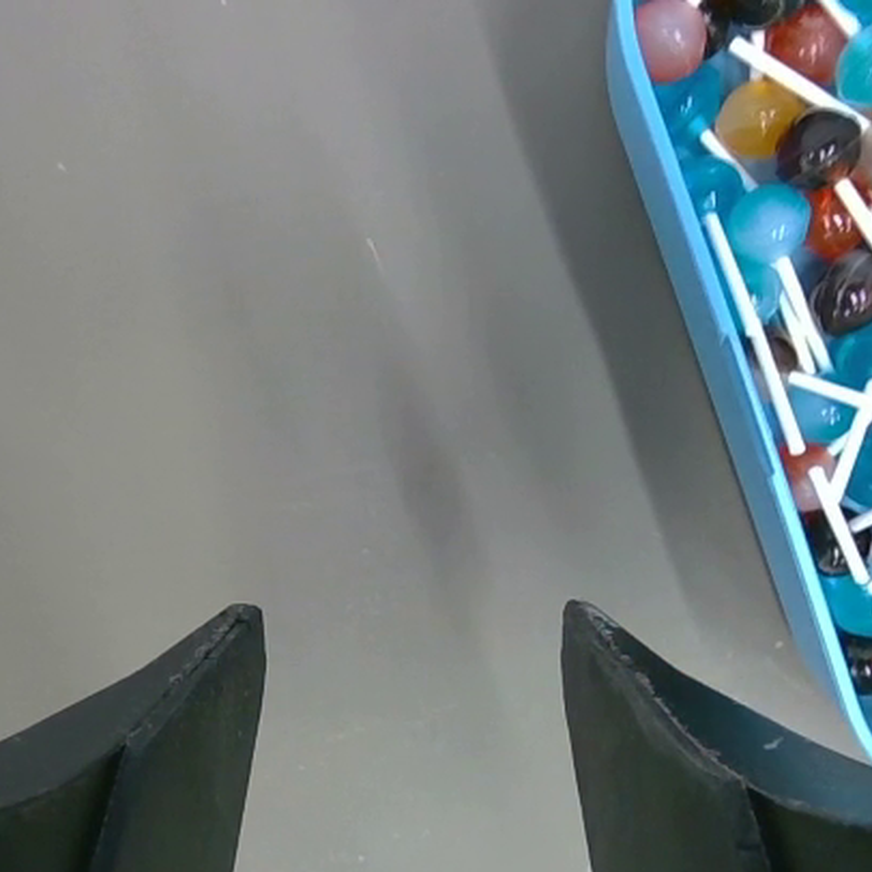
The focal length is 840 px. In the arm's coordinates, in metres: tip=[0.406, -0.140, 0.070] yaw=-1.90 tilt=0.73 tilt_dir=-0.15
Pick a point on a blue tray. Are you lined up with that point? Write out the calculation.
Blue tray: pixel (716, 366)
Spot straight below the gripper: (446, 566)
Gap right in the image ≈ 0.053 m
Gap up in the image ≈ 0.045 m
Image right, in the arm's axes = (cos(yaw), sin(yaw)) = (cos(-1.90), sin(-1.90)) = (-0.323, -0.946)
Image up, in the arm's axes = (-sin(yaw), cos(yaw)) = (0.946, -0.323)
Move = gap right × image right + gap up × image up = 0.053 × (-0.323, -0.946) + 0.045 × (0.946, -0.323) = (0.025, -0.065) m
Target = tip + move = (0.406, -0.140) + (0.025, -0.065) = (0.431, -0.205) m
Length of the move = √(0.025² + (-0.065)²) = 0.070 m
Lined up (within 0.02 m)? 0.070 ≥ 0.02, so no
